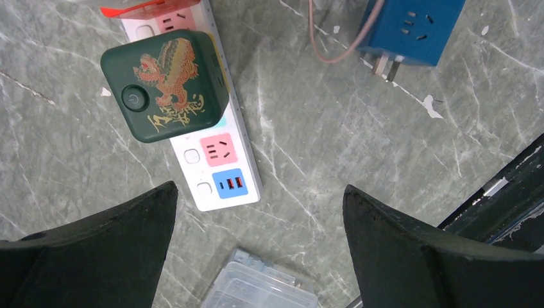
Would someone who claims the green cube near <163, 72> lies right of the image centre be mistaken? Yes.
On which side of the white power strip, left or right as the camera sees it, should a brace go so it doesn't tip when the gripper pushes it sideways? Left.
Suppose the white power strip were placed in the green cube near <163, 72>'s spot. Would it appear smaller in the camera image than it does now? No.
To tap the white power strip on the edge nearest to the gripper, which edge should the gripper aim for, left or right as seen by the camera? Right.
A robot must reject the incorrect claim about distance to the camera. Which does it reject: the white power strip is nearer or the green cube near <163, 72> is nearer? The white power strip is nearer.
